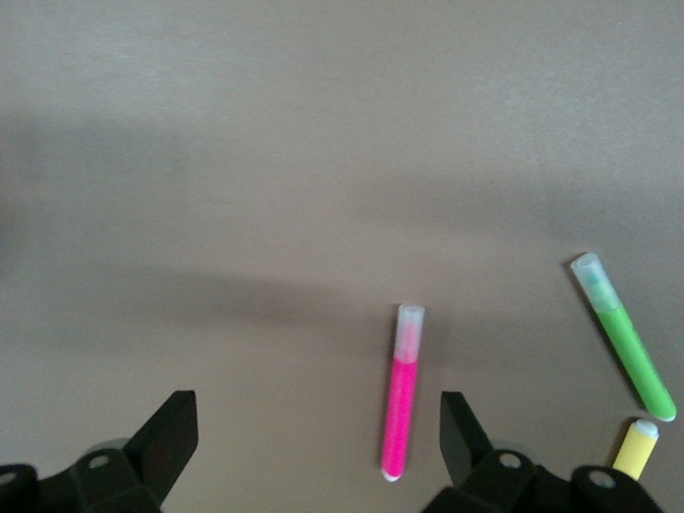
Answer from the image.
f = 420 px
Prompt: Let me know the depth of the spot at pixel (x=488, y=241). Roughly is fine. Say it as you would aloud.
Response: Ten inches

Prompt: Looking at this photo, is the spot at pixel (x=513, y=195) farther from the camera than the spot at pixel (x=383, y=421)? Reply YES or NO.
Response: NO

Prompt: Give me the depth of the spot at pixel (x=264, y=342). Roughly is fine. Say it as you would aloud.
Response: Eleven inches

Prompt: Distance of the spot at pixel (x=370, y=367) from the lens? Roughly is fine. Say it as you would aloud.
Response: Eleven inches

